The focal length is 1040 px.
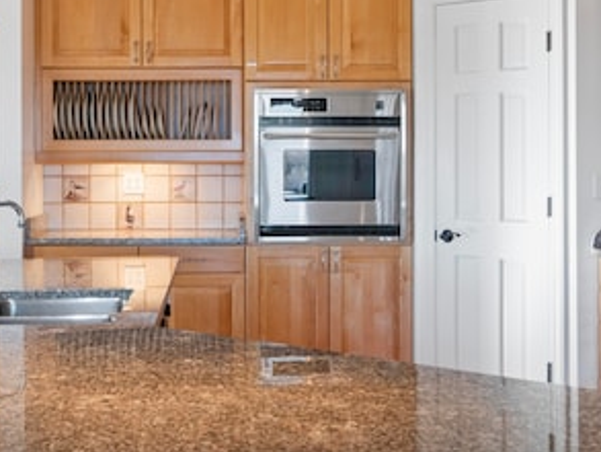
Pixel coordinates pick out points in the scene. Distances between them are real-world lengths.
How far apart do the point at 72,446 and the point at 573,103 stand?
3513 millimetres

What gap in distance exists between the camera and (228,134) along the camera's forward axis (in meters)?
5.39

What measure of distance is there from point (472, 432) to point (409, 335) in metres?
3.79

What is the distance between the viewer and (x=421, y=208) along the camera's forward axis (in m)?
5.20

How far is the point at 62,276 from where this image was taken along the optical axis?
11.8 ft

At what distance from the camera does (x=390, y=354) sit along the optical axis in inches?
207

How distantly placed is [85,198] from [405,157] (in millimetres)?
1731

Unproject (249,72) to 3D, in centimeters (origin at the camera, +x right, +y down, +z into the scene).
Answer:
(-26, -77, 519)

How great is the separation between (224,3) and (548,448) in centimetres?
418

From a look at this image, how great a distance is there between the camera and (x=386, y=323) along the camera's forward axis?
5266 millimetres

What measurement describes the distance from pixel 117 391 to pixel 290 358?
416mm

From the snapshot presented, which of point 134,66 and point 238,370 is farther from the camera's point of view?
point 134,66

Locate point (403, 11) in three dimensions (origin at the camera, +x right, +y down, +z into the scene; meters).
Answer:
(0.51, -1.07, 5.18)

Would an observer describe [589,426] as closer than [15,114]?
Yes

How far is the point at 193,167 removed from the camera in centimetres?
562

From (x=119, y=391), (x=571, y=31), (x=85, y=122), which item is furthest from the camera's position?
(x=85, y=122)

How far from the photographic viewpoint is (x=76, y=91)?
535 centimetres

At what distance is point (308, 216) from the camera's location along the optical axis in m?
5.24

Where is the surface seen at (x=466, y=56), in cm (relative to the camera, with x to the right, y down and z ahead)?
(79, -80, 498)

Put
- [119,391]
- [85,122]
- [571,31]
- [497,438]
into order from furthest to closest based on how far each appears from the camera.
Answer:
[85,122]
[571,31]
[119,391]
[497,438]

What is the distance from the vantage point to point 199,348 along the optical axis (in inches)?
85.6

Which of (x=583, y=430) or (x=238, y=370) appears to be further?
(x=238, y=370)

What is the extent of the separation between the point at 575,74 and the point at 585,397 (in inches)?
118
